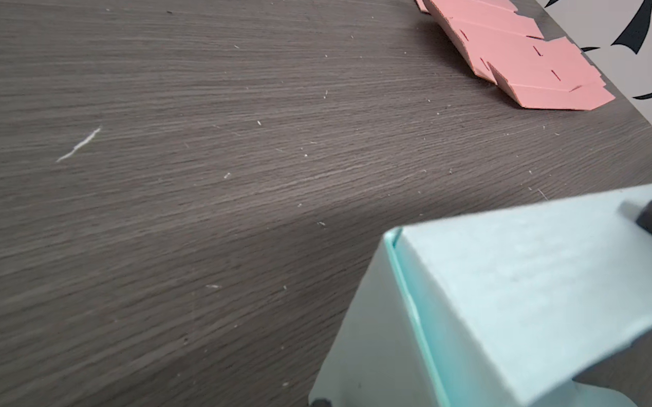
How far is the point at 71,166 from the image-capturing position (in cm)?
16.7

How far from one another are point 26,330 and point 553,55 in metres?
0.58

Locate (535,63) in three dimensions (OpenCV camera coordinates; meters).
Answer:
(0.268, -0.167, 0.415)

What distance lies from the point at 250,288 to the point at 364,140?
0.12 metres

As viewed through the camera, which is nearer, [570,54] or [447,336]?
[447,336]

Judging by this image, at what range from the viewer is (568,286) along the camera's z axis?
0.229 feet

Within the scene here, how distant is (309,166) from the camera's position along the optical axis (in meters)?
0.21

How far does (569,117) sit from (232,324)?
414 mm

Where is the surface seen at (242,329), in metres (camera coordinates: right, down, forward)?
(-0.034, 0.050, 0.149)

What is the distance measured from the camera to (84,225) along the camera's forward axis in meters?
0.15

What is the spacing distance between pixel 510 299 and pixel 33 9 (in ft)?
0.85

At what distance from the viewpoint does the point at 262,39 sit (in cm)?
25.8

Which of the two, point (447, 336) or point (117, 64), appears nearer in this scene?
point (447, 336)

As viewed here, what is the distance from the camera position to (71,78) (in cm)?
19.2

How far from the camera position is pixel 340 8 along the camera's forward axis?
1.048ft

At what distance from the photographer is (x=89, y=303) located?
0.459 feet

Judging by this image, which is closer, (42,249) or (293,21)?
(42,249)

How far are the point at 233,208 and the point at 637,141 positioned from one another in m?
0.52

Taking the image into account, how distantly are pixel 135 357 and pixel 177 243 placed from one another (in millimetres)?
45

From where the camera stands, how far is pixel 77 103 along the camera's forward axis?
18.5 centimetres

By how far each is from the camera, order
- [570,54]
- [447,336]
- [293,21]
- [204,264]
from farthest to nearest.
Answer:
[570,54], [293,21], [204,264], [447,336]

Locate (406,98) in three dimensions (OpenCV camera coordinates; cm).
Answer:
(6.7, -8.0, 28.0)

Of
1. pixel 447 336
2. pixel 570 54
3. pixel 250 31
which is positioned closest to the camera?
pixel 447 336
